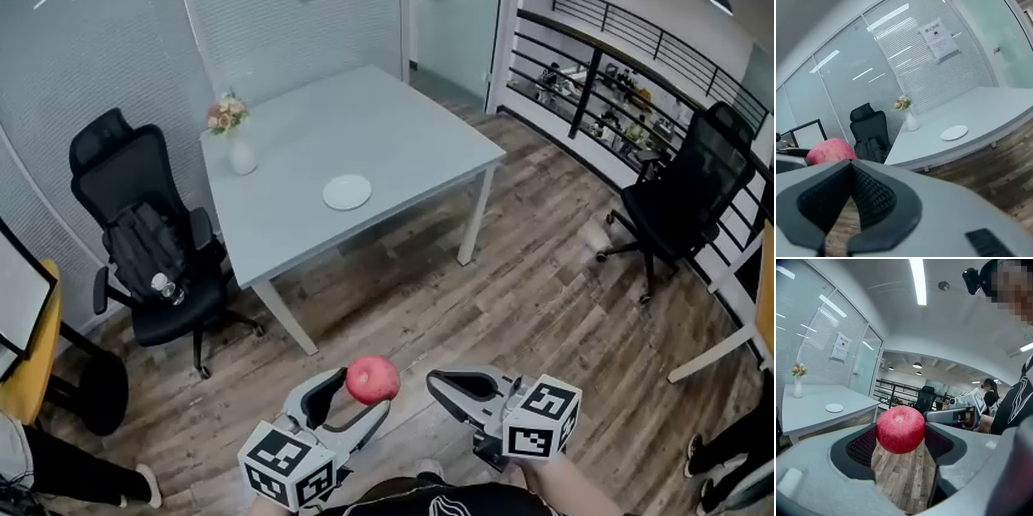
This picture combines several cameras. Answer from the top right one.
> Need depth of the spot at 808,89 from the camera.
1.64 m
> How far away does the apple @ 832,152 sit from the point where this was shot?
0.14 m
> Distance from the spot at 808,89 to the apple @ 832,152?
2.29 m
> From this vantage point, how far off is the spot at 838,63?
1.49 m
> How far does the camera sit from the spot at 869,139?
1.42 m
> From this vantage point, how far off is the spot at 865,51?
1.43 m
